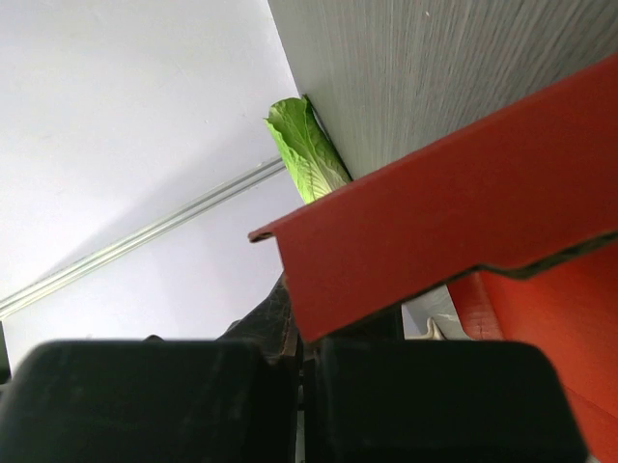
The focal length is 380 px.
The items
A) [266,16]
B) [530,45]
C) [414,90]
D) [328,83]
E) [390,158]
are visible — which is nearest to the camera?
[530,45]

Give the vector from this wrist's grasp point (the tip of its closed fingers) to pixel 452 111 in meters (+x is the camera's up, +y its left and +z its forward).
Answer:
(0.067, -0.061, 0.005)

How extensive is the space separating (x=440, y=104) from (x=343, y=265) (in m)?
0.123

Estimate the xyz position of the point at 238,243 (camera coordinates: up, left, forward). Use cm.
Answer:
(-2.9, 16.8, 88.9)

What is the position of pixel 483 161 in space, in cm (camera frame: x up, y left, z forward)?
(1.2, -3.0, 6.5)

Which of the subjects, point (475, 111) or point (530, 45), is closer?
point (530, 45)

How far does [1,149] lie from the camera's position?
0.519 metres

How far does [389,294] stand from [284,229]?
0.022 metres

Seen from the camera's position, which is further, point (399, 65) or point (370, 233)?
point (399, 65)

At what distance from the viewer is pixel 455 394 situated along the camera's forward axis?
32mm

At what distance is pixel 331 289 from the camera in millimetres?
65

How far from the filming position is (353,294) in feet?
0.210

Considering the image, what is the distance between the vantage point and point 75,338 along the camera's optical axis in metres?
0.884

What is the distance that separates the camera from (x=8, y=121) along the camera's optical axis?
486mm

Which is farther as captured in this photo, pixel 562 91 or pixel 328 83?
pixel 328 83

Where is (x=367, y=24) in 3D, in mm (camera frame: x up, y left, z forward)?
(107, -30, 195)

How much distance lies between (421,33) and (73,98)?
0.514 m

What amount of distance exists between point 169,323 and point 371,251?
0.898 meters

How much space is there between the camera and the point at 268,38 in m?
0.555

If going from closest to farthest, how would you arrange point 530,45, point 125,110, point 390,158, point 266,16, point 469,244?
point 469,244, point 530,45, point 390,158, point 266,16, point 125,110

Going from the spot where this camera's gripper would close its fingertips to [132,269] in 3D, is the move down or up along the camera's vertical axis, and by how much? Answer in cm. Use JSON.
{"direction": "down", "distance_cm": 7.5}

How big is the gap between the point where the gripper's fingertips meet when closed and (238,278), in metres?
0.747

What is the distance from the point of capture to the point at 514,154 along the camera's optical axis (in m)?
0.064

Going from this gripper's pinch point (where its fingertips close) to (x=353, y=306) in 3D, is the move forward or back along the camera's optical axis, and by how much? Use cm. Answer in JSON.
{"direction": "back", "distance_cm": 8.6}

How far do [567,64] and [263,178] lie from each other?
0.839 m

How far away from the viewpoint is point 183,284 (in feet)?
2.905

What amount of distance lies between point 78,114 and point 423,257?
0.599 meters
